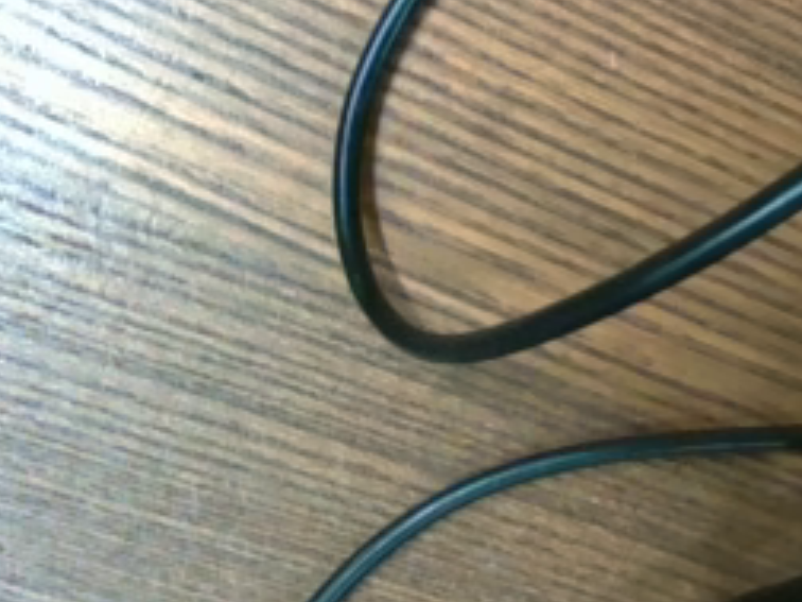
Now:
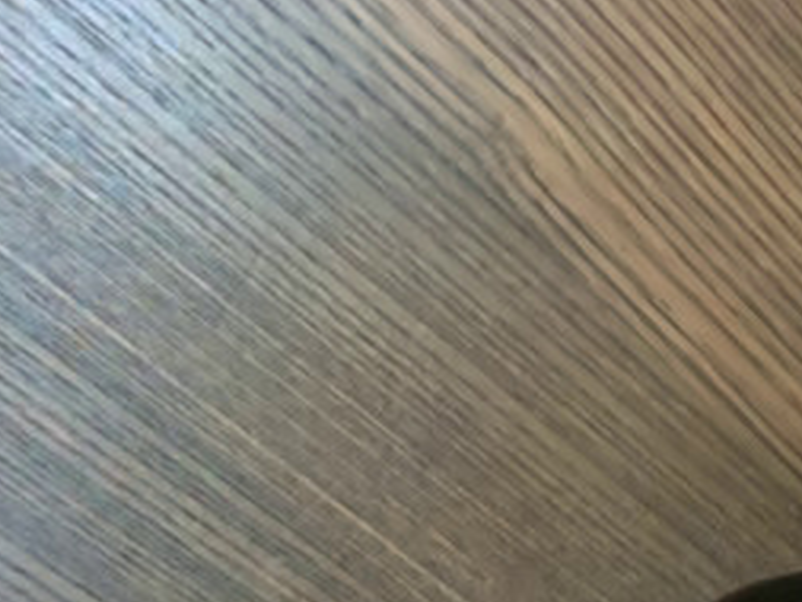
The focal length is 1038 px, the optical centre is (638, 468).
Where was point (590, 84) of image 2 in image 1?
out of view
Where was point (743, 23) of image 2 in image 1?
out of view
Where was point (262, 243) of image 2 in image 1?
out of view
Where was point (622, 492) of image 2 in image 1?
[128, 375]
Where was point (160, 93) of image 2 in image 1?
out of view
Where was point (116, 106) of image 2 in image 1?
out of view
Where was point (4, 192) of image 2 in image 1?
out of view
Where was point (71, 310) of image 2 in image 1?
out of view
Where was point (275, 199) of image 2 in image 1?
out of view
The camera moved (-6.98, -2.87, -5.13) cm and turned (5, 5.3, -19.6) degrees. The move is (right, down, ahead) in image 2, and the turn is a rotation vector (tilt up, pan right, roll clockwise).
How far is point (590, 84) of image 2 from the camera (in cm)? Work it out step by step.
In image 1: out of view, so can't triangulate
Estimated depth ≈ 17.2 cm
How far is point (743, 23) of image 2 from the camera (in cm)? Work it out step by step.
In image 1: out of view, so can't triangulate
Estimated depth ≈ 17.6 cm
